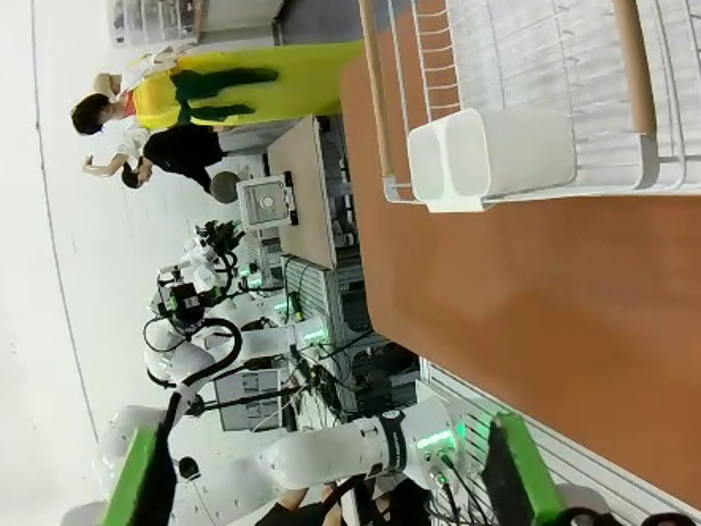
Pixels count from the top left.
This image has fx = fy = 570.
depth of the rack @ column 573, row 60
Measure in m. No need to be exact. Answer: 0.5
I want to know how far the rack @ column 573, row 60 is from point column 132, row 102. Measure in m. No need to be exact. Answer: 3.0
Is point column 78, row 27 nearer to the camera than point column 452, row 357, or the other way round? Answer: point column 452, row 357
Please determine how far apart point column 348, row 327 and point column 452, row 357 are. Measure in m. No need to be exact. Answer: 1.3
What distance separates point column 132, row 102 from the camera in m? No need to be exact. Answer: 3.1
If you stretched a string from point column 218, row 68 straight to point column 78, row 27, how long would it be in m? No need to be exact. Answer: 2.9
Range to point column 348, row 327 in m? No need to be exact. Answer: 2.2
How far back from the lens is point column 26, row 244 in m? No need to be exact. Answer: 4.7
